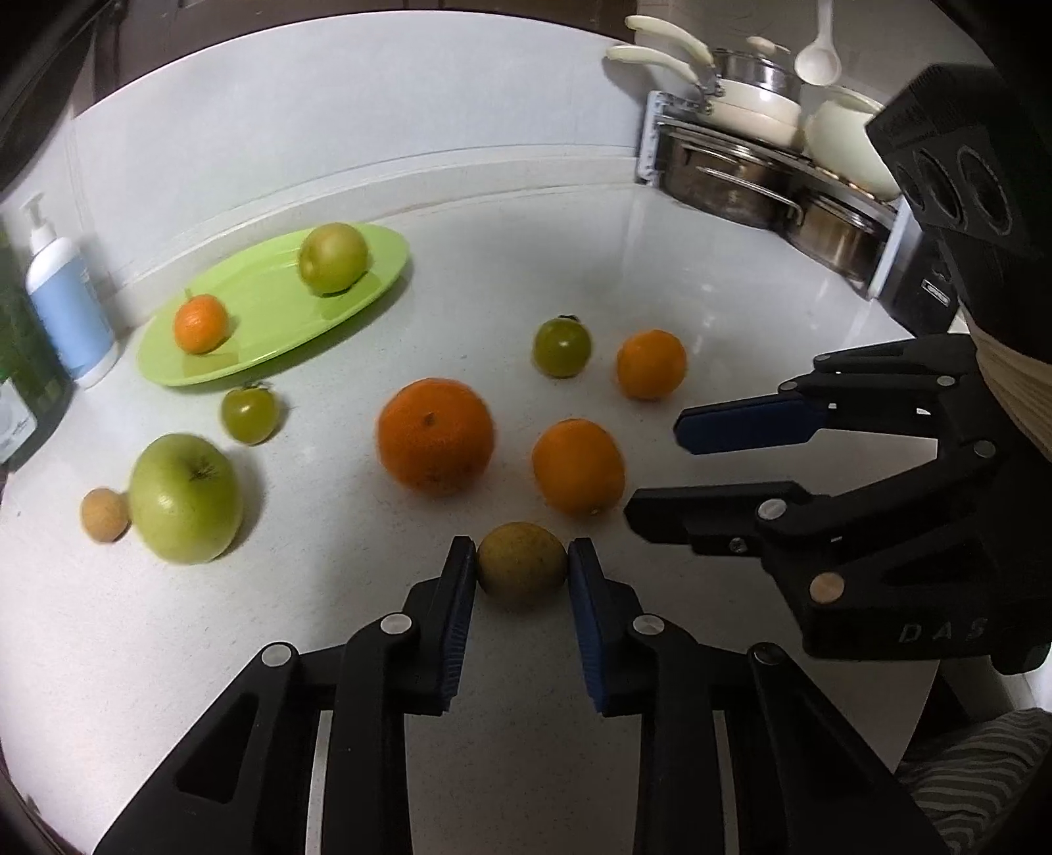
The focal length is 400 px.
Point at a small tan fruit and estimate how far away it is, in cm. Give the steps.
Pixel: (520, 556)
Opposite edges: (478, 565), (566, 565)
Apparent size = 566 − 478 = 88 px
Actual size ≈ 2.5 cm
Depth = focal length × actual size / apparent size = 400 × 2.5 / 88 = 11.4 cm
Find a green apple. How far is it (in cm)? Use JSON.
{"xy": [184, 494], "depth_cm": 9.9}
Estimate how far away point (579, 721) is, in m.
0.099
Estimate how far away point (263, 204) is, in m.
0.284
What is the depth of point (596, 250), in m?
0.312
